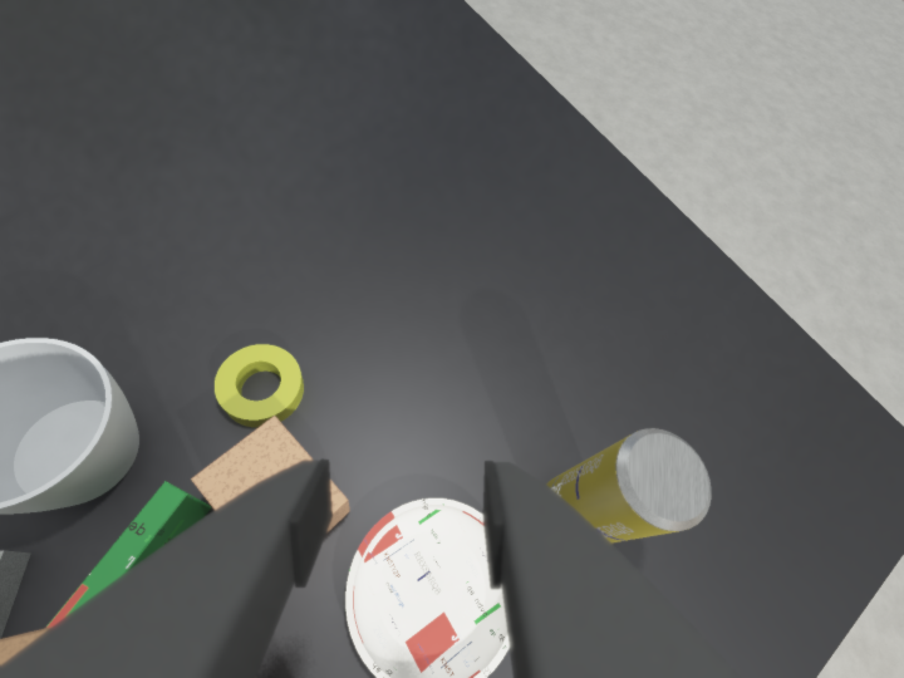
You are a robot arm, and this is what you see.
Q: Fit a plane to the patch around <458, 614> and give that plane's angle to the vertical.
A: About 90 deg
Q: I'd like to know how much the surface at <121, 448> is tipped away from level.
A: About 80 deg
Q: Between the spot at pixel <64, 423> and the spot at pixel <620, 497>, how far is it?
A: About 367 mm
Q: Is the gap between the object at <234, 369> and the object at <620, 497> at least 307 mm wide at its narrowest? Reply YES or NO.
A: NO
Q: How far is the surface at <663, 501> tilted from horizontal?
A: About 0 deg
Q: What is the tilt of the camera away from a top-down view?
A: About 29 deg
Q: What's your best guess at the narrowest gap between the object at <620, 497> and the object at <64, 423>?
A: About 278 mm
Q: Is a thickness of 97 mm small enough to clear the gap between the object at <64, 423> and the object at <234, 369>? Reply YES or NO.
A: NO
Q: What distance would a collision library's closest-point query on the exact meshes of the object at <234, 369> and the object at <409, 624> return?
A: About 106 mm
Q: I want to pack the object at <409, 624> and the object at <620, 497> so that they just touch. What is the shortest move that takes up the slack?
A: About 35 mm
